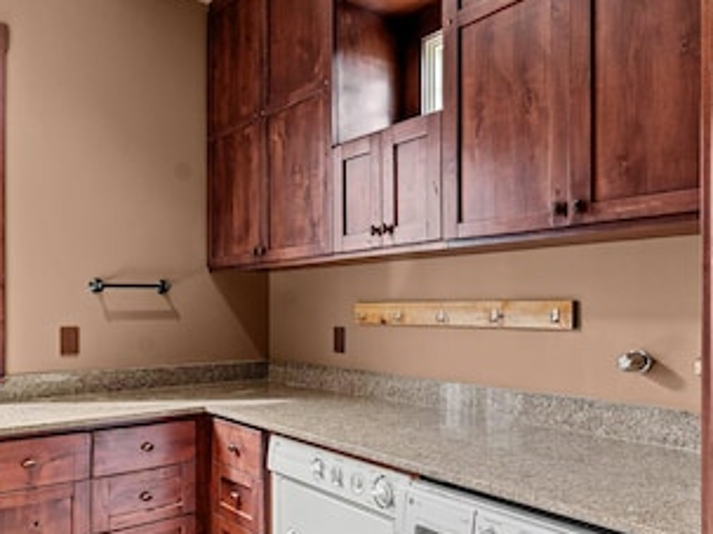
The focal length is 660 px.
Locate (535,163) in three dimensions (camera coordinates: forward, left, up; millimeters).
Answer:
(1724, -455, 256)

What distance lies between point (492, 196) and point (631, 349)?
1.95 ft

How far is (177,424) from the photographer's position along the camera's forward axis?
7.82 ft

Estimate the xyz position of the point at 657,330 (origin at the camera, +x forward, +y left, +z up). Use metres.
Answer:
(1.83, -0.83, -0.18)

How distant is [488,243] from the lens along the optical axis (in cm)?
188

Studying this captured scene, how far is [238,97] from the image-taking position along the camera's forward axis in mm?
2977

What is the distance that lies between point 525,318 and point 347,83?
1053 mm

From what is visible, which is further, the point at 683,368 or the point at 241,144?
the point at 241,144

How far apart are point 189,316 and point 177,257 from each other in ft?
0.92

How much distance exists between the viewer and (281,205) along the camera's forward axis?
267 cm

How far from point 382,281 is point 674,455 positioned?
4.39 feet

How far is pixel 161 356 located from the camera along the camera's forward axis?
2988 millimetres

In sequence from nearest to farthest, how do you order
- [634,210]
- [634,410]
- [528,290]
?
[634,210] < [634,410] < [528,290]

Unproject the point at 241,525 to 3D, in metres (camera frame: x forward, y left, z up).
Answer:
(2.25, 0.41, -0.92)

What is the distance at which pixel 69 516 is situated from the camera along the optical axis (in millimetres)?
2122

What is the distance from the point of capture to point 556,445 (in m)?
1.78

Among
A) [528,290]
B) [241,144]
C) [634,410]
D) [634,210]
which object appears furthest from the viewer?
[241,144]

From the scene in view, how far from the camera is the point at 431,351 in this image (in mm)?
2496

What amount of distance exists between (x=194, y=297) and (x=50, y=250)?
667 millimetres

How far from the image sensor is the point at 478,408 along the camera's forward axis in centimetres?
226

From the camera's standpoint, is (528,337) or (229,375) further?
(229,375)

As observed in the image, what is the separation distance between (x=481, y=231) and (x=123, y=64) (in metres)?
1.91

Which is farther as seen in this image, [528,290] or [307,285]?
[307,285]
